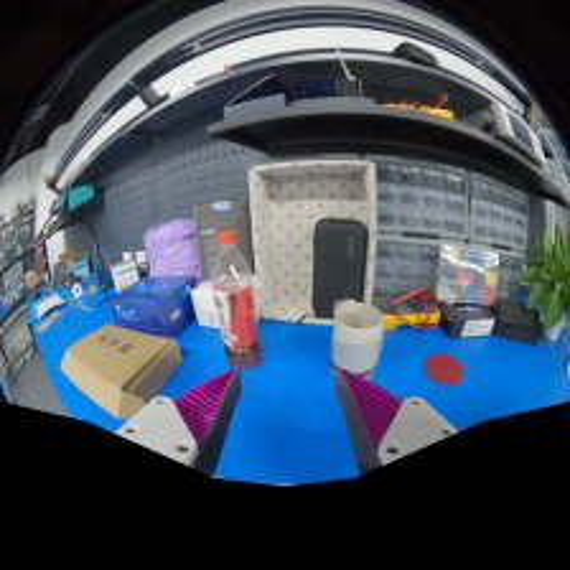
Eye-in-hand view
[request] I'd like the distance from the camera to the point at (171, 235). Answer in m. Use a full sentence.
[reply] From the lens, the point at (171, 235) is about 0.514 m away.
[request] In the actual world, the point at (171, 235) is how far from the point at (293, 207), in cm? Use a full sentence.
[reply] In the real scene, the point at (171, 235) and the point at (293, 207) are separated by 32.1 cm, point to point.
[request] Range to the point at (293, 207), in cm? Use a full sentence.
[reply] The estimated depth of the point at (293, 207) from the camera is 46.1 cm.
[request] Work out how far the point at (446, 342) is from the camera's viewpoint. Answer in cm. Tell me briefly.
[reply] The point at (446, 342) sits 36.4 cm from the camera.
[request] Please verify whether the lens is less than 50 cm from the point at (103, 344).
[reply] Yep
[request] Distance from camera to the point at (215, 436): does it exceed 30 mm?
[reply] Yep
